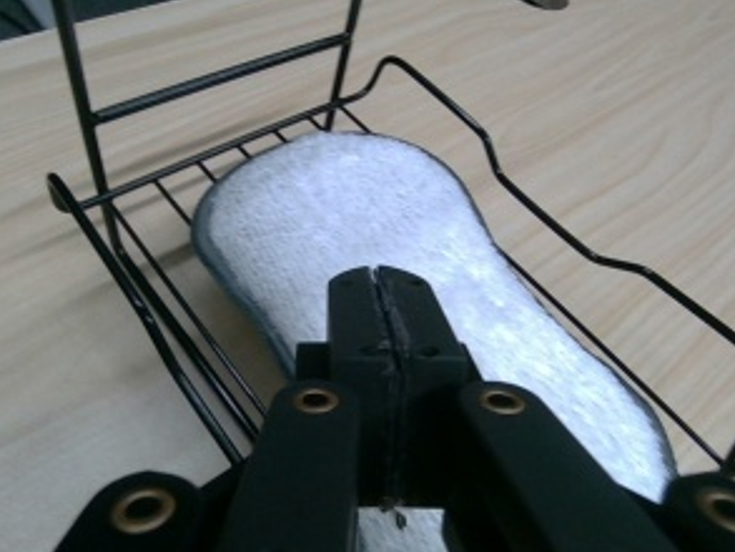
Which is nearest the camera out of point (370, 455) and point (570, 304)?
point (370, 455)
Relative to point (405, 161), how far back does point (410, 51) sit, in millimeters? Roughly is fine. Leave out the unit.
135
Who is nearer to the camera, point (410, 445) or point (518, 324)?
point (410, 445)
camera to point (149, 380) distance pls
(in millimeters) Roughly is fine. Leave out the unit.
178
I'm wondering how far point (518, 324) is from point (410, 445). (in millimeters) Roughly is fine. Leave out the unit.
90
